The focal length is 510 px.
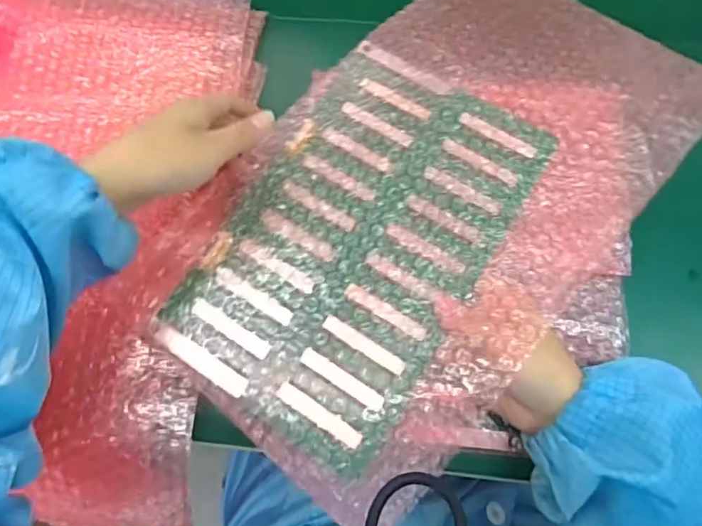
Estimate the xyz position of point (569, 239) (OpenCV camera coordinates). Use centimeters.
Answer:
(14.3, -1.5, 33.2)

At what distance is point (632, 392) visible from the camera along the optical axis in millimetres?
289

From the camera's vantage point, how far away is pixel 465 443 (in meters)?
0.35

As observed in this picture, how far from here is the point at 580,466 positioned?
27.6 cm

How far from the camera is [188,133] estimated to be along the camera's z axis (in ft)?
0.99

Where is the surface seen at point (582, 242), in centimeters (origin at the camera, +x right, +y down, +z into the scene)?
(14.9, -1.4, 32.8)

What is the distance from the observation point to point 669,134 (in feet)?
1.21

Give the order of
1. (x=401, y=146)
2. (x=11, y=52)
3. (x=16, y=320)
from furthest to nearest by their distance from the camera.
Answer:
1. (x=11, y=52)
2. (x=401, y=146)
3. (x=16, y=320)

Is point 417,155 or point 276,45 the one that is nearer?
point 417,155

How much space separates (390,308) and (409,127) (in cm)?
13.7

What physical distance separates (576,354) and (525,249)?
88 millimetres

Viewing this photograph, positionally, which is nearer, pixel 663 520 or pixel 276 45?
pixel 663 520

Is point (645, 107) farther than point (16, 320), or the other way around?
point (645, 107)

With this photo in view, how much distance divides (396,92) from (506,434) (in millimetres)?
259

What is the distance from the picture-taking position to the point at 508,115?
37.4 centimetres

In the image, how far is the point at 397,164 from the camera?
0.37m

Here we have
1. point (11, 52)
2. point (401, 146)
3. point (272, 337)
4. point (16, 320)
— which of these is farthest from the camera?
point (11, 52)

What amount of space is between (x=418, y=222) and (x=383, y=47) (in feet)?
0.49

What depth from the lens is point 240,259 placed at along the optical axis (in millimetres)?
349

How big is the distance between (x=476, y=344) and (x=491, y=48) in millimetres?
241

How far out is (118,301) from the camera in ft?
1.17

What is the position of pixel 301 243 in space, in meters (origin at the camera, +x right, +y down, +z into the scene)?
(-0.034, -0.014, 0.352)

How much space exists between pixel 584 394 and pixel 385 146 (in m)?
0.21
